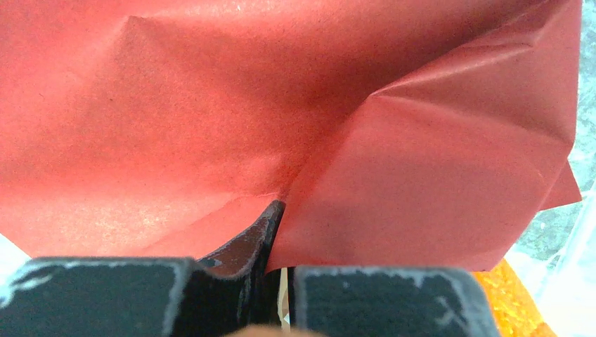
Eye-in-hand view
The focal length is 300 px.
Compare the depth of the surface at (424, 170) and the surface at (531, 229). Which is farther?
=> the surface at (531, 229)
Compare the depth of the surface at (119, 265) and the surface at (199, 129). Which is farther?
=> the surface at (199, 129)
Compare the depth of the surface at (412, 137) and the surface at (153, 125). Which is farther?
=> the surface at (153, 125)
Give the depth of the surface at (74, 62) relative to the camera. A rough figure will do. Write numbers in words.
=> eight inches
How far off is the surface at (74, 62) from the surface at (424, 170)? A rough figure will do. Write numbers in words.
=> nine inches
